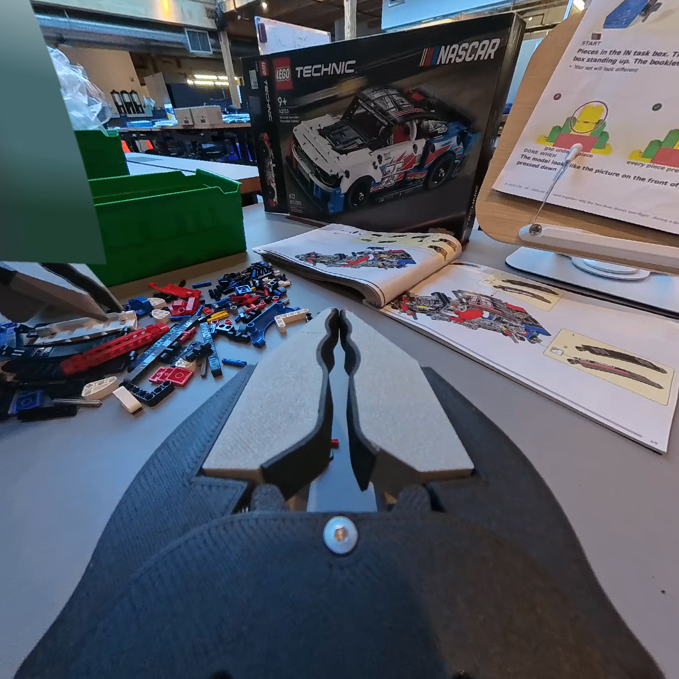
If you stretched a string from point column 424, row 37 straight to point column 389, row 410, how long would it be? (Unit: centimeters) 50.3 cm
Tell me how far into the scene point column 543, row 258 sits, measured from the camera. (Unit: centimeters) 42.7 cm
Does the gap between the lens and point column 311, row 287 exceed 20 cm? Yep
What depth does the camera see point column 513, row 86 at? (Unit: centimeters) 322.2 cm
